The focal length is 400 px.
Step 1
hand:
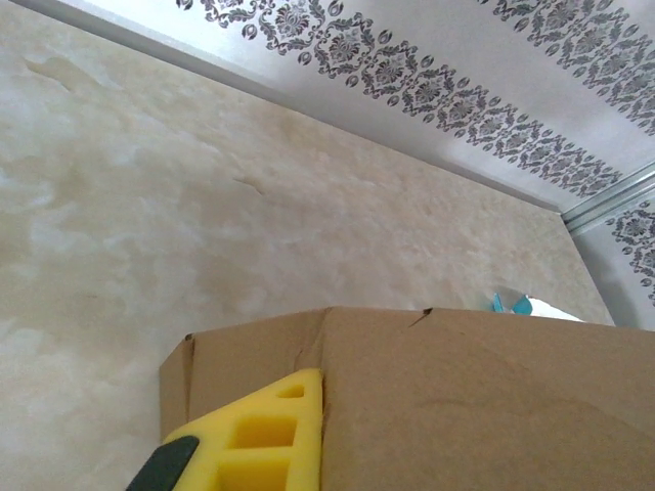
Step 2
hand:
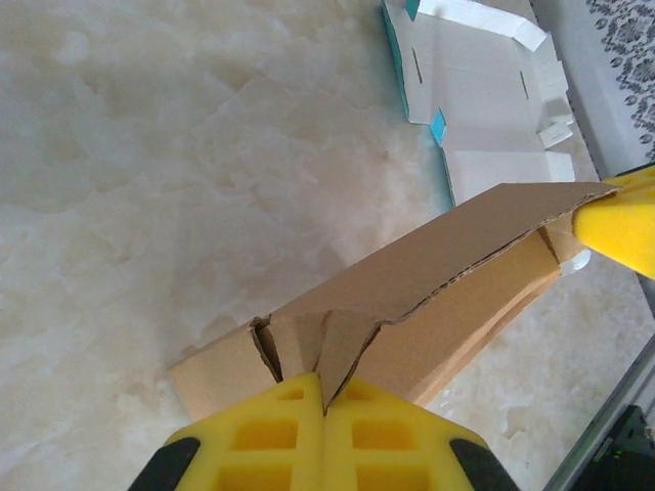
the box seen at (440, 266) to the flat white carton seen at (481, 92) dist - 42.5 cm
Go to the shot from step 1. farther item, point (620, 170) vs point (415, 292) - Point (620, 170)
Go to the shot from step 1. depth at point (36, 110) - 26.4 cm
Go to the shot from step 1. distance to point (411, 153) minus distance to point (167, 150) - 22.9 cm
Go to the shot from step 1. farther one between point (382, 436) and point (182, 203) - Point (182, 203)
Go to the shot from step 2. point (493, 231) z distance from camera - 13.6 cm
